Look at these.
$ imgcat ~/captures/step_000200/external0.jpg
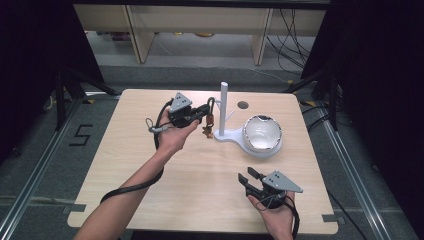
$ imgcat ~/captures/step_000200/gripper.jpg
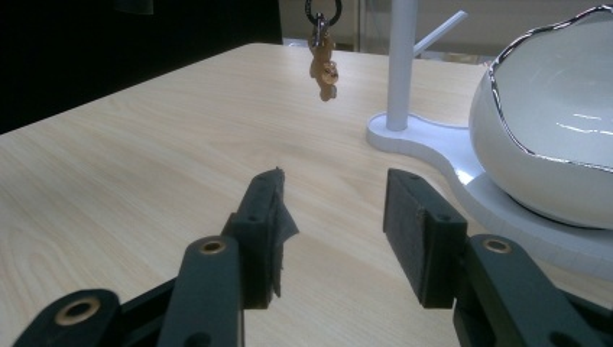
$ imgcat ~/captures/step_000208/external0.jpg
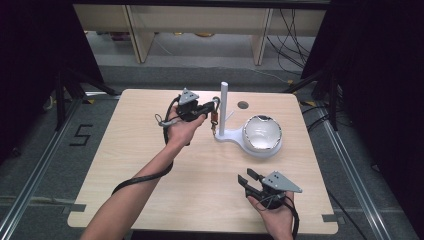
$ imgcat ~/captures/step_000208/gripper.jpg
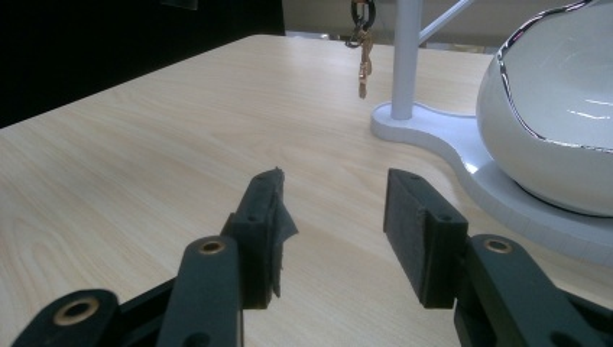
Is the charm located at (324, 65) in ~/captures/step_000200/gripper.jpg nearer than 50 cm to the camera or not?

Yes.

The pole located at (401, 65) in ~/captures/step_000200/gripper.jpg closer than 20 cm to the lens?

No.

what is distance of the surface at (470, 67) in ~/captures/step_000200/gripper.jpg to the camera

Roughly 46.1 cm.

